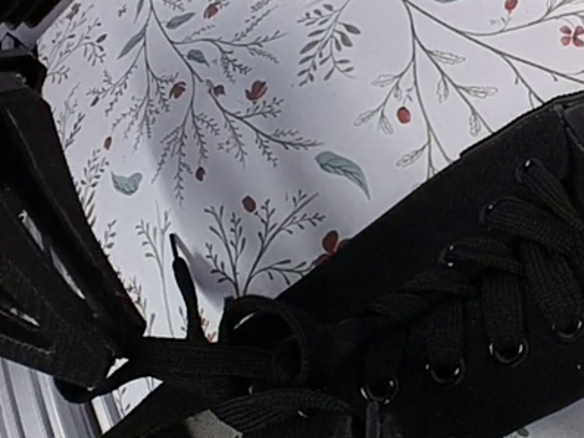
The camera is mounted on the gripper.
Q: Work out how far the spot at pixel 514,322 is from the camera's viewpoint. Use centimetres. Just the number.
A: 10.9
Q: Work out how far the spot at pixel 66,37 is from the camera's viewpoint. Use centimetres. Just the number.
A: 37.2
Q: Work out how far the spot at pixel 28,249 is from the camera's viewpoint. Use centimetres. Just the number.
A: 11.1
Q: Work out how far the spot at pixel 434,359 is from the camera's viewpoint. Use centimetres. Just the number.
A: 11.3
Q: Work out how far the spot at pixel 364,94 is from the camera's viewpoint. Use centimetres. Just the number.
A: 21.1
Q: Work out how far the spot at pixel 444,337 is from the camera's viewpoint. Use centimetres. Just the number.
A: 11.3
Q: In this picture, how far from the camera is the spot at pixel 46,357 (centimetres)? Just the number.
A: 11.8
